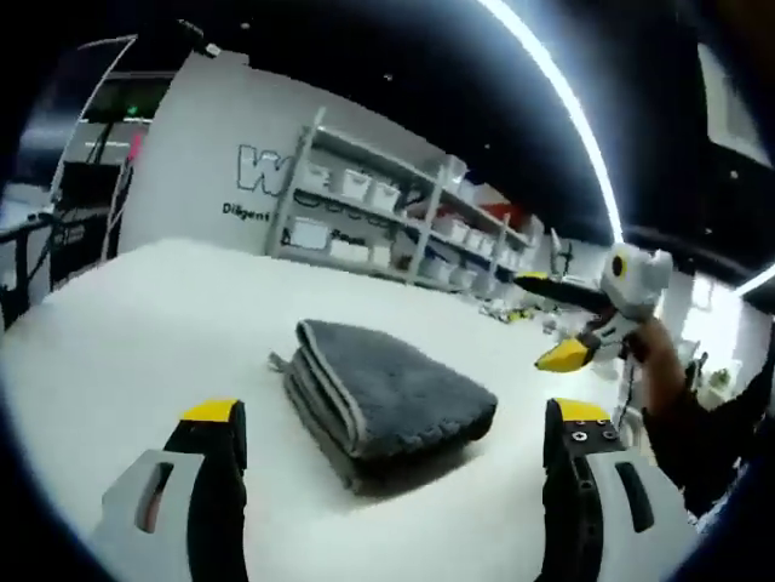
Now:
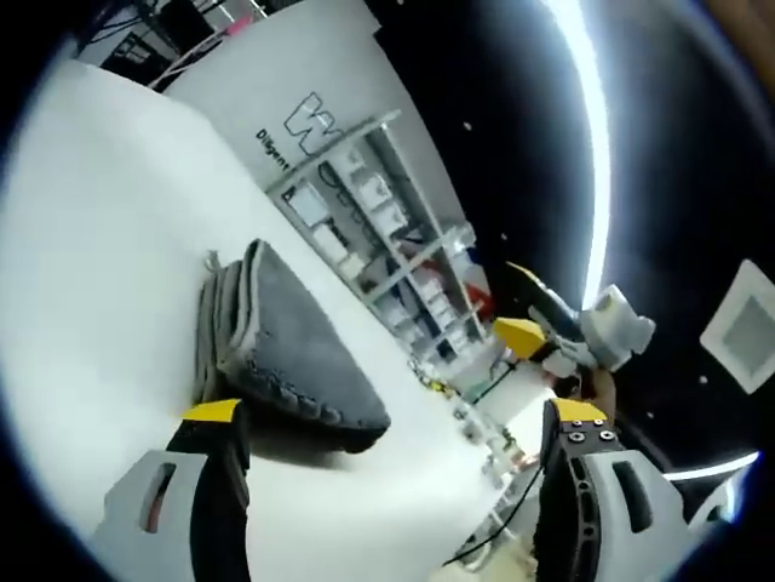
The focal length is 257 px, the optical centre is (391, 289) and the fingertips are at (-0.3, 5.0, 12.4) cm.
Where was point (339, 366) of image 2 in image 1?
[435, 382]
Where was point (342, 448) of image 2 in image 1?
[469, 440]
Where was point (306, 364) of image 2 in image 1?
[410, 403]
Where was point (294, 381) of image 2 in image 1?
[409, 424]
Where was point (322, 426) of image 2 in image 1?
[447, 439]
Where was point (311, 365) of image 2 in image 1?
[414, 401]
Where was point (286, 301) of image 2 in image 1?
[359, 359]
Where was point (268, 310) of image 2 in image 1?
[354, 383]
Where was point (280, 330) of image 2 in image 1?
[374, 393]
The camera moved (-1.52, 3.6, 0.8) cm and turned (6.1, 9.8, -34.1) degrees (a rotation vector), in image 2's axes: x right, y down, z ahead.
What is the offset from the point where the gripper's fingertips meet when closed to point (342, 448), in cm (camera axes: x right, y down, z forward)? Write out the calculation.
Same point in image 1: (469, 440)
Lens distortion: too large to triangulate
Depth ≈ 18.6 cm
Right of the camera ≈ -4.2 cm
Down from the camera ≈ 13.4 cm
From the fingertips = (right, down, depth) - fingertips = (-4.2, 13.4, 18.6) - (-0.3, 5.0, 12.4) = (-3.9, 8.4, 6.2) cm
Would closing now pinch that exact spot? no
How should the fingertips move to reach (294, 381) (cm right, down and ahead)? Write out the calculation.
Same point in image 1: (409, 424)
Lens distortion: too large to triangulate
Depth ≈ 14.1 cm
Right of the camera ≈ -5.9 cm
Down from the camera ≈ 5.5 cm
From the fingertips = (right, down, depth) - fingertips = (-5.9, 5.5, 14.1) - (-0.3, 5.0, 12.4) = (-5.6, 0.5, 1.7) cm
Would closing now pinch that exact spot? no
